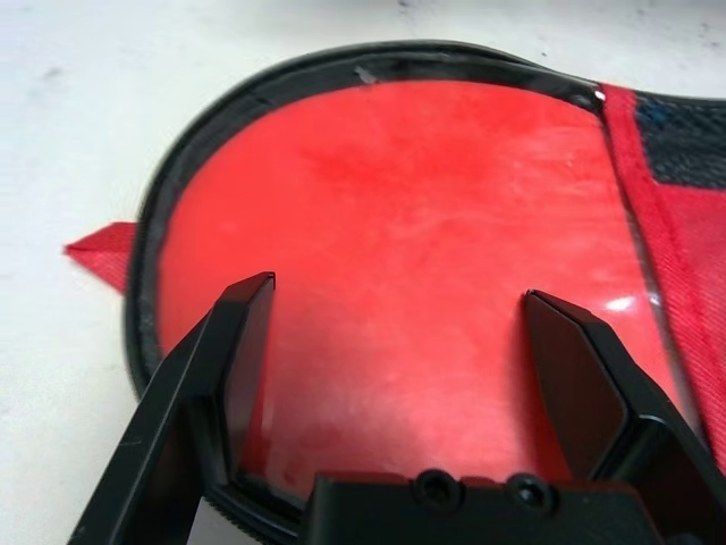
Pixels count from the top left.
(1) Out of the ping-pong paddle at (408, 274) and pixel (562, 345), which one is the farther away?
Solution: ping-pong paddle at (408, 274)
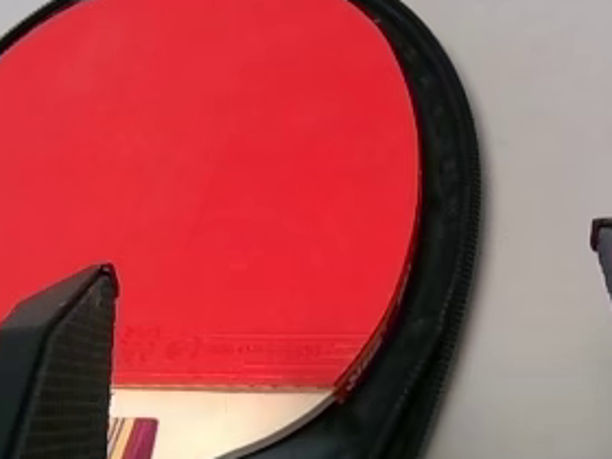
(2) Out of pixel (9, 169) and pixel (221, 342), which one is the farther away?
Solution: pixel (9, 169)
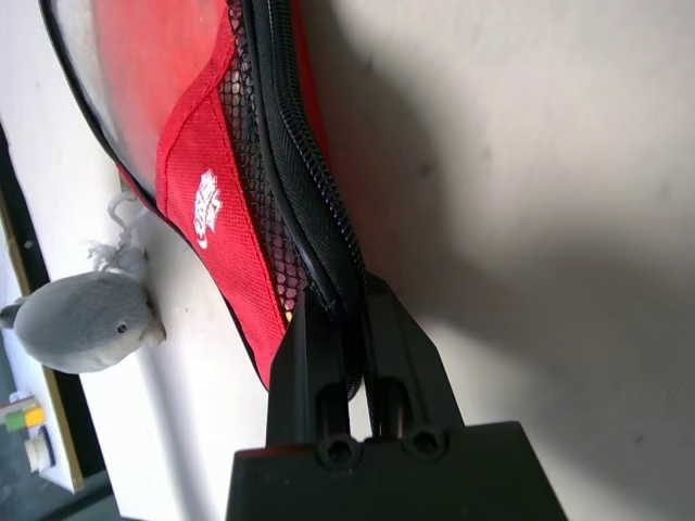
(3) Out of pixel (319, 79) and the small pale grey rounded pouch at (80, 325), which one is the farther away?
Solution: small pale grey rounded pouch at (80, 325)
